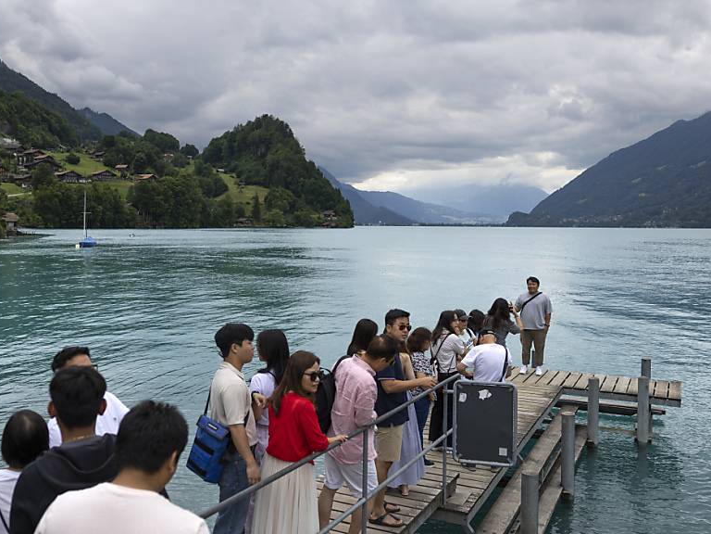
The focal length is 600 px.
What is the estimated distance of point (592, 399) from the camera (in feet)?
43.2

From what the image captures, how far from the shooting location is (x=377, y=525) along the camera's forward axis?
6.83m

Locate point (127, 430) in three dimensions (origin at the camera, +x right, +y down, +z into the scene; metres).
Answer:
(-1.05, 0.75, 2.79)

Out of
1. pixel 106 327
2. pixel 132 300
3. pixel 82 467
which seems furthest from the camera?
pixel 132 300

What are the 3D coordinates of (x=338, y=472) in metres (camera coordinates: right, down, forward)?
(-0.18, 2.16, 6.38)

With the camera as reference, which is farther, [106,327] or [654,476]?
[106,327]

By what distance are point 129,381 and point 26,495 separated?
15459mm

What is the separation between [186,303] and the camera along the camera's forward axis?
3475 centimetres

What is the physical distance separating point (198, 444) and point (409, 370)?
275 cm

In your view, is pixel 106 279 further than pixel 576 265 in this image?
No

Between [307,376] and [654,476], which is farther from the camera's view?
[654,476]

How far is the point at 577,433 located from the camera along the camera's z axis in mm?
14149

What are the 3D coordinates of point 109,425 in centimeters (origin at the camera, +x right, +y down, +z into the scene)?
(-207, 133, 510)

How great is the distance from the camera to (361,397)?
19.4 ft

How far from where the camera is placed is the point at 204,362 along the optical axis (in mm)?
20655

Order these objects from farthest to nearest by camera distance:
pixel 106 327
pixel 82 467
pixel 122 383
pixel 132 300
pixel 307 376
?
pixel 132 300, pixel 106 327, pixel 122 383, pixel 307 376, pixel 82 467

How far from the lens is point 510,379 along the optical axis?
1432cm

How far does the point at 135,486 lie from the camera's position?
8.89 feet

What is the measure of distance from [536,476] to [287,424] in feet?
14.4

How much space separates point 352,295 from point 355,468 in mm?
36045

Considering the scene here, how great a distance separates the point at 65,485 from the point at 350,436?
9.41ft

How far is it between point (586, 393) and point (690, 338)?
53.4ft

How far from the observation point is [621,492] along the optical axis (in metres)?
11.5
